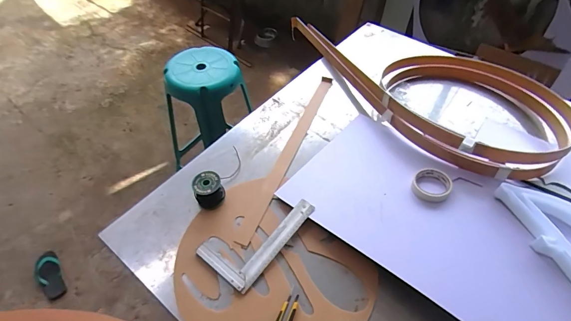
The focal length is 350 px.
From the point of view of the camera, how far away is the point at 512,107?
3.615 feet

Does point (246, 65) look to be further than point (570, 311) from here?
Yes

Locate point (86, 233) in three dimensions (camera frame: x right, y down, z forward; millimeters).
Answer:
(-926, 338, 1620)

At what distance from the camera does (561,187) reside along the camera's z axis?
85.7cm

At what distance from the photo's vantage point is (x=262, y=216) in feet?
2.809

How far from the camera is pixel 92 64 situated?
2344 mm

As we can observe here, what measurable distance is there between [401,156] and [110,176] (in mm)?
1516

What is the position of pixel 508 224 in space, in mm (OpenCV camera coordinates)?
(509, 145, 794)

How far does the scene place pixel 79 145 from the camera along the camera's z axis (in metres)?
1.954

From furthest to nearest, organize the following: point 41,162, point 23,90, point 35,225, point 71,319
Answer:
point 23,90, point 41,162, point 35,225, point 71,319

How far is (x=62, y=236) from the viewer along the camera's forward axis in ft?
5.196

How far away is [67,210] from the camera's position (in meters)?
1.665

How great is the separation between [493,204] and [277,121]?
0.607 metres

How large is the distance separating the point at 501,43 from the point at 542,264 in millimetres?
1349

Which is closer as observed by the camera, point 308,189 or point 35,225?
point 308,189

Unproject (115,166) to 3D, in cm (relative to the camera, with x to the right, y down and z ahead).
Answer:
(-90.7, 3.1, 185.2)

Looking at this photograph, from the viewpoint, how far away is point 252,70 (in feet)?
7.829

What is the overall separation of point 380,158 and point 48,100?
2.111m

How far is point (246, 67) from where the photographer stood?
7.907 ft

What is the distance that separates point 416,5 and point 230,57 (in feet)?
3.646

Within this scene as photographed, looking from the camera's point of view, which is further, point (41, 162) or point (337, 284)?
point (41, 162)

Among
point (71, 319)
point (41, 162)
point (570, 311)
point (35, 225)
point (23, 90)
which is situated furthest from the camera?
point (23, 90)

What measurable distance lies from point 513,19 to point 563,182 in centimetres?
109.9
